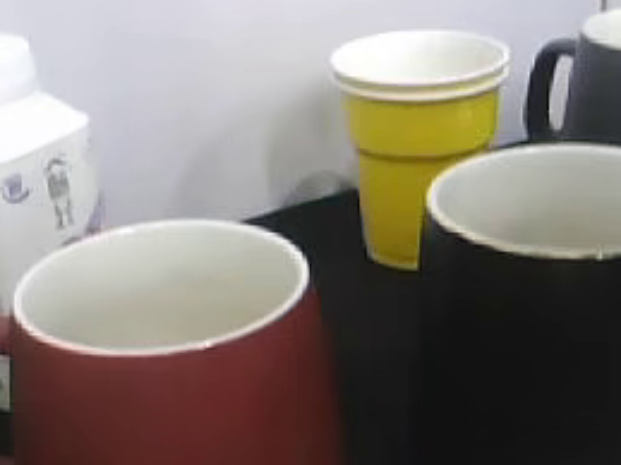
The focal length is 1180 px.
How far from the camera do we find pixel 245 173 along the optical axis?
1.833 ft

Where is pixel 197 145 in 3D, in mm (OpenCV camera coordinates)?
(-51, -40, 540)

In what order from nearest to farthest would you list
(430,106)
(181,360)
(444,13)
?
(181,360) → (430,106) → (444,13)

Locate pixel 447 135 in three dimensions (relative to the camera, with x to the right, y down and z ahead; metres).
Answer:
(0.055, -0.039, 0.477)

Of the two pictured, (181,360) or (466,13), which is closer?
(181,360)

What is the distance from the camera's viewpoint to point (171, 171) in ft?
1.760

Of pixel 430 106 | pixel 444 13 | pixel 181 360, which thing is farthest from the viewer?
pixel 444 13

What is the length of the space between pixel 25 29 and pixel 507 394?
0.265 meters

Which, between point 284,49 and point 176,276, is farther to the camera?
point 284,49

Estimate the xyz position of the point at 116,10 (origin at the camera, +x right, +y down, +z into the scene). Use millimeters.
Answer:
(-82, -93, 501)

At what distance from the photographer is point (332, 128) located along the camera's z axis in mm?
578

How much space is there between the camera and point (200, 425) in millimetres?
278

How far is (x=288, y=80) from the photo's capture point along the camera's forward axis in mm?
557

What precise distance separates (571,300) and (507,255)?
21 mm

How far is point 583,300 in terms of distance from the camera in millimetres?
308

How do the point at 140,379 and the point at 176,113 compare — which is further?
the point at 176,113

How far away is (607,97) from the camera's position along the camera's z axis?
0.498 metres

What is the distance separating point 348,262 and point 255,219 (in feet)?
0.244

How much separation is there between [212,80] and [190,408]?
281mm

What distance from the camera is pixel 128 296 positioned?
1.104 ft

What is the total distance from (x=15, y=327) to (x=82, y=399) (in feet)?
0.090

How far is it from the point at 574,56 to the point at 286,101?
0.446 feet

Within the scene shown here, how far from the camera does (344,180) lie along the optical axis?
590mm
